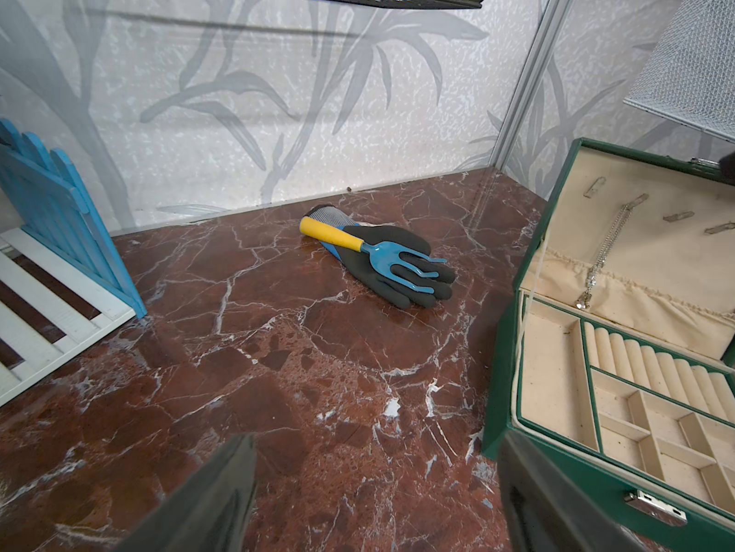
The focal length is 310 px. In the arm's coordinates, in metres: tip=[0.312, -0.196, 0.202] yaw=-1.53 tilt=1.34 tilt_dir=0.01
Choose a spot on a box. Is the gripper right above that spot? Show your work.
Box: pixel (592, 482)
Spot straight below the gripper: below the image
Gap right in the image ~ 0.195 m
Gap up in the image ~ 0.047 m
Image right, in the arm's axes = (cos(yaw), sin(yaw)) = (cos(-1.53), sin(-1.53)) = (0.041, -0.999)
Image up, in the arm's axes = (-sin(yaw), cos(yaw)) = (0.999, 0.041)
Move = gap right * image right + gap up * image up = 0.195 * (0.041, -0.999) + 0.047 * (0.999, 0.041) = (0.055, -0.193) m
New position = tip + move = (0.312, -0.196) + (0.055, -0.193) = (0.367, -0.389) m
Length of the move = sqrt(0.055**2 + (-0.193)**2) = 0.201 m
Lined up (within 0.02 m)? 0.201 >= 0.02, so no
